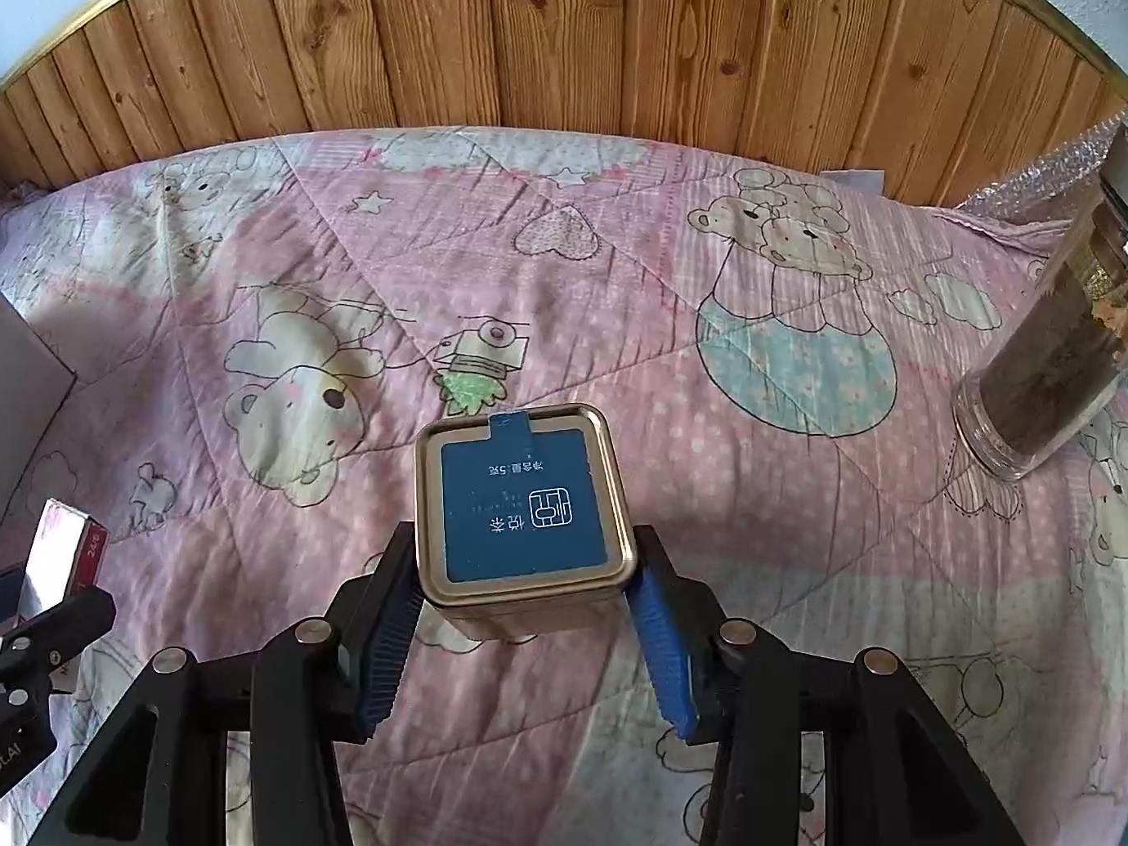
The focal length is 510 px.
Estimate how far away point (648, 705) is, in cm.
14.2
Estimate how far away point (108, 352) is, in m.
0.249
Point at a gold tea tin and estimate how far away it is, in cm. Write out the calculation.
Location: (522, 517)
Endpoints: (416, 535), (626, 510)
Span in the image = √((626 - 416)² + (535 - 510)²) = 211 px
True span ≈ 4.7 cm
Depth = focal length · true span / span in the image = 510 · 4.7 / 211 = 11.4 cm
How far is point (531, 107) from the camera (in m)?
0.333
